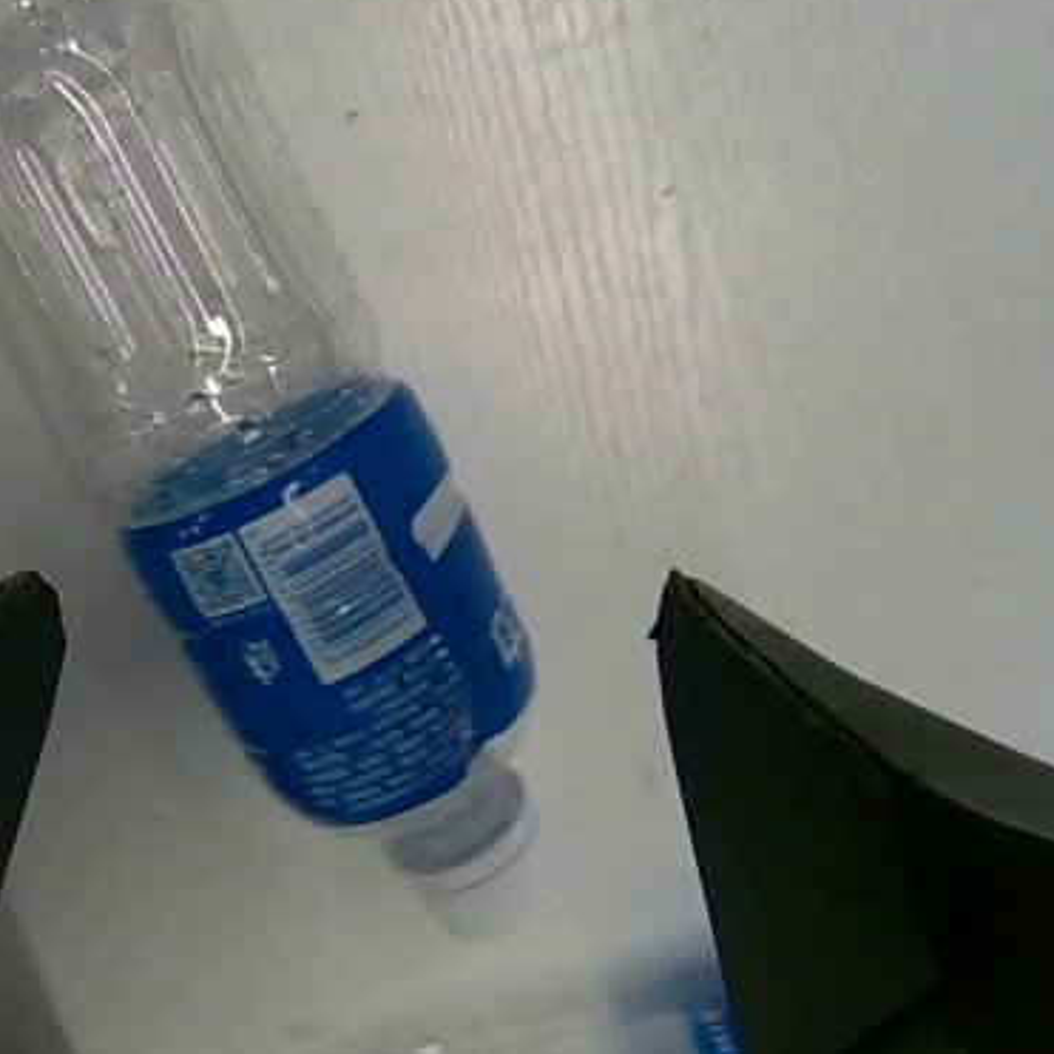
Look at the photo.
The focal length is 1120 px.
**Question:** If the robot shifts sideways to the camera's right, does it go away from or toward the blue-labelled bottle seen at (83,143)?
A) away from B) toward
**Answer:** A

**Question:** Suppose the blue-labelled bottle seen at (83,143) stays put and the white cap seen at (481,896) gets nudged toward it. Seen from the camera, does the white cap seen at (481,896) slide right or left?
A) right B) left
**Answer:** B

